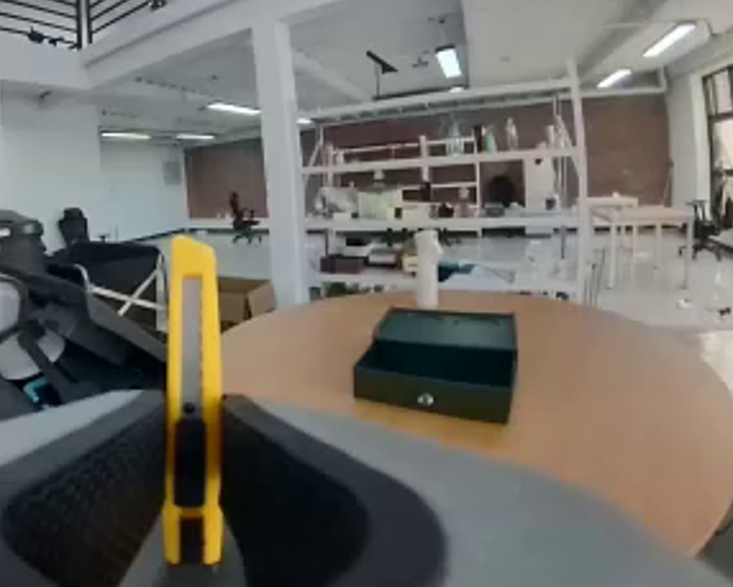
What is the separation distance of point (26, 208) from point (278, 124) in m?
3.381

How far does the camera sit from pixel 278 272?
305.3 cm

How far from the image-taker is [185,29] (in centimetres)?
251.2

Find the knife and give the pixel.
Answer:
(188,398)

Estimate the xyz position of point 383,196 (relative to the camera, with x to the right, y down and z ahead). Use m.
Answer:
(0.140, -0.687, 2.855)

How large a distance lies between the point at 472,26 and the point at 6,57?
463.3 centimetres

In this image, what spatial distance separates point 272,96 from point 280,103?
9.0 centimetres

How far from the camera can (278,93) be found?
2.563 meters

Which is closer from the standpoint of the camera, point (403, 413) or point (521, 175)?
point (403, 413)

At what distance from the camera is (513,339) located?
709mm

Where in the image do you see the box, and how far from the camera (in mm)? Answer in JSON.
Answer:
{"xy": [447, 365], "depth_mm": 716}

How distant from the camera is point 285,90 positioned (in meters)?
2.593

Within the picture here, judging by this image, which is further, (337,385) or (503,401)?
(337,385)

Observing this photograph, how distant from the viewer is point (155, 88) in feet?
12.525

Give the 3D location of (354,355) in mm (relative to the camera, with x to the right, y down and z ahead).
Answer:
(-21, 124, 828)

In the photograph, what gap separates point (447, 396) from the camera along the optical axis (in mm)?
623

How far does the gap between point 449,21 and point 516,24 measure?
2.412 ft

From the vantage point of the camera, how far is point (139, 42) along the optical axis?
2.622 m

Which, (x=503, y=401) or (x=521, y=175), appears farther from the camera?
(x=521, y=175)
